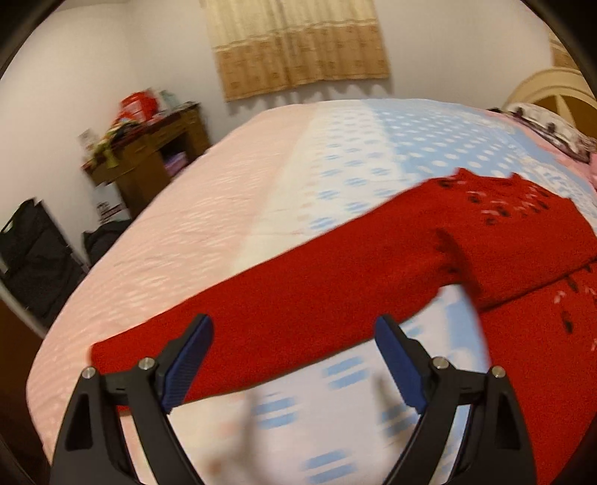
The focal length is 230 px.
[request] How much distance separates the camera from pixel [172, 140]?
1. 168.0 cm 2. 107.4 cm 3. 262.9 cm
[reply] 1.
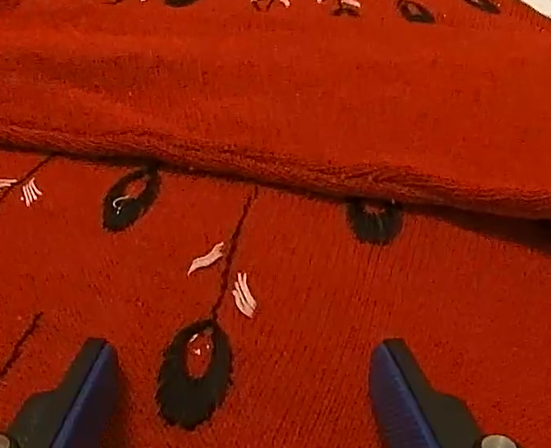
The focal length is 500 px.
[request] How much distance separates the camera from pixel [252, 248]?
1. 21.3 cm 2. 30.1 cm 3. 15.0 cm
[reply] 3.
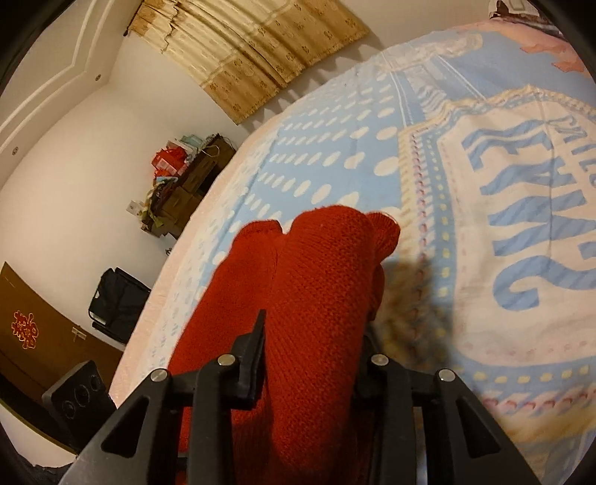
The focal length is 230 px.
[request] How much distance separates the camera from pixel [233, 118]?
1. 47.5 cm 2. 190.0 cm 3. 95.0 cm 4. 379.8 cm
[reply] 2.
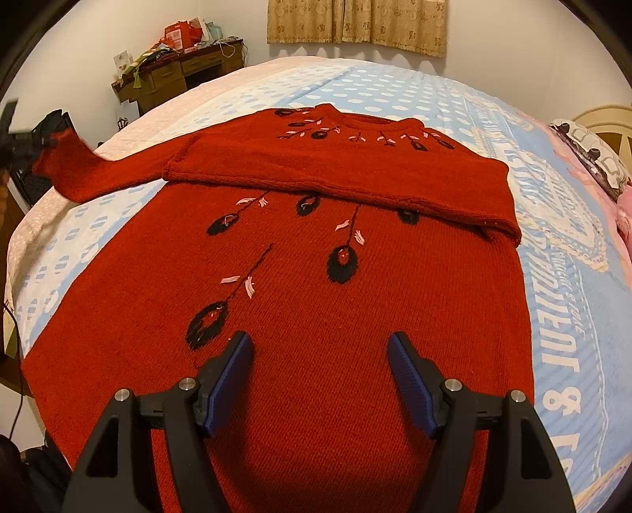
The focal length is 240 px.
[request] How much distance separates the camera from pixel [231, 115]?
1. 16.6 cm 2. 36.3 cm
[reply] 2.
